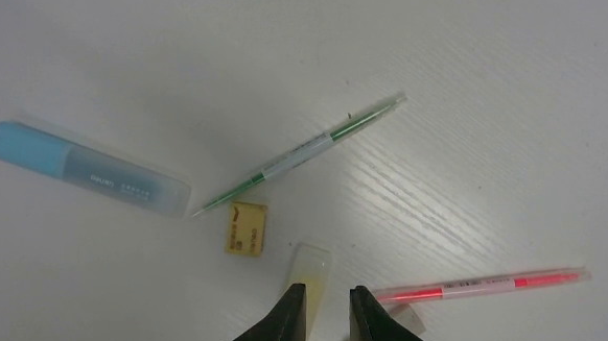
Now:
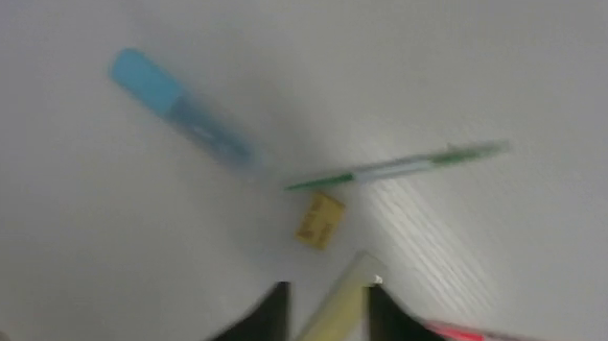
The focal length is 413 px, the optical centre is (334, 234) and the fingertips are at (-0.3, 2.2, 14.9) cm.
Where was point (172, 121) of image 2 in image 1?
[71, 178]
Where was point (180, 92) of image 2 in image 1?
[68, 150]
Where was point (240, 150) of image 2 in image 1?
[146, 188]
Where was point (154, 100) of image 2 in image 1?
[43, 165]
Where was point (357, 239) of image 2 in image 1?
[289, 233]
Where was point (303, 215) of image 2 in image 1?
[228, 228]
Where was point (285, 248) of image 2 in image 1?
[221, 266]
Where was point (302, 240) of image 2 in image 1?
[235, 252]
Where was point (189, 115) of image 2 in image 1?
[83, 169]
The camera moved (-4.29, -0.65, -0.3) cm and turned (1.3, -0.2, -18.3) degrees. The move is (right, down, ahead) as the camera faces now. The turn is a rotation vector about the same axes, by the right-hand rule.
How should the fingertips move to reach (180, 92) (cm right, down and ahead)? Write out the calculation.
In image 1: (68, 150)
Lens distortion: small
Without the rotation = (68, 150) rotated by (-1.3, 0.2, 18.3) degrees = (110, 82)
Shift in x = 110 - 180 = -70 px
Pixels from centre = 110 - 334 = -224 px
Depth = (focal length * move right - pixels from centre * move ahead) / shift = (413 * (-4.29) - (-224) * (-0.3)) / (-70) = (-1771.77 - 67.2) / (-70) = -1838.97 / (-70) = 26.3 cm
Right of the camera ≈ -9.9 cm
Down from the camera ≈ -9.2 cm
From the fingertips = (right, down, depth) - fingertips = (-9.9, -9.2, 26.3) - (-0.3, 2.2, 14.9) = (-9.6, -11.4, 11.4) cm
Between the fingers? no
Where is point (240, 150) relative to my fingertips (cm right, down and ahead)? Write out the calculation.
In image 1: (146, 188)
Lens distortion: small
Without the rotation = (146, 188) rotated by (-1.3, 0.2, 18.3) degrees = (171, 141)
Shift in x = 171 - 240 = -69 px
Pixels from centre = 171 - 334 = -163 px
Depth = (focal length * move right - pixels from centre * move ahead) / shift = (413 * (-4.29) - (-163) * (-0.3)) / (-69) = (-1771.77 - 48.9) / (-69) = -1820.67 / (-69) = 26.4 cm
Right of the camera = (x - centre x) * depth / focal length = (240 - 334) * 26.4 / 413 = -6.0 cm
Down from the camera = (y - centre y) * depth / focal length = (150 - 234) * 26.4 / 413 = -5.4 cm
From the fingertips = (right, down, depth) - fingertips = (-6.0, -5.4, 26.4) - (-0.3, 2.2, 14.9) = (-5.7, -7.6, 11.5) cm
Between the fingers? no
